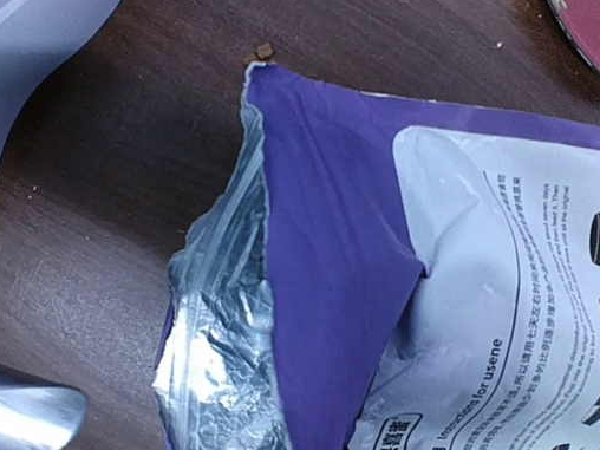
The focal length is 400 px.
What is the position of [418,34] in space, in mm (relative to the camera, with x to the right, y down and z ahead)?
(70, -115, 215)

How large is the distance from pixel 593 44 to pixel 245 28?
253mm

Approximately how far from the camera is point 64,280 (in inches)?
7.63

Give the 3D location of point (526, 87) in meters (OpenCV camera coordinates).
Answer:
(0.148, -0.092, 0.225)

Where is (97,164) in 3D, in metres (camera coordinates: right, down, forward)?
(-0.109, -0.033, 0.195)

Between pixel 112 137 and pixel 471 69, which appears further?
pixel 471 69

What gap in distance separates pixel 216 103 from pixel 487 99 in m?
0.161

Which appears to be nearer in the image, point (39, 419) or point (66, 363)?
point (39, 419)

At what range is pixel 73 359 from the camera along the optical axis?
0.195 metres

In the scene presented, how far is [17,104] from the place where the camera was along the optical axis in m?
0.182

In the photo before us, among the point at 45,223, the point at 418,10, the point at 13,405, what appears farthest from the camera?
the point at 418,10

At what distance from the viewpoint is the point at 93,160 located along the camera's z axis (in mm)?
195

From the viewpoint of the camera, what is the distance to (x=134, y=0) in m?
0.194

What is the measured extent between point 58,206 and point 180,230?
0.072 meters

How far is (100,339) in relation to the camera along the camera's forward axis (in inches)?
7.75

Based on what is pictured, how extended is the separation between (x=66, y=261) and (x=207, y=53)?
0.447 ft

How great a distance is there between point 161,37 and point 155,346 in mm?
170

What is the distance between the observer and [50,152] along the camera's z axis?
0.627 feet

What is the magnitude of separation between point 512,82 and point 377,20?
96 mm

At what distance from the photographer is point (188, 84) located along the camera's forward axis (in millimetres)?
200

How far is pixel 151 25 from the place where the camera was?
19.6cm

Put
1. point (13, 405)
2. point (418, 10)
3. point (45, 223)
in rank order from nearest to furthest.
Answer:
1. point (13, 405)
2. point (45, 223)
3. point (418, 10)

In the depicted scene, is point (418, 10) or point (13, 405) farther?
point (418, 10)
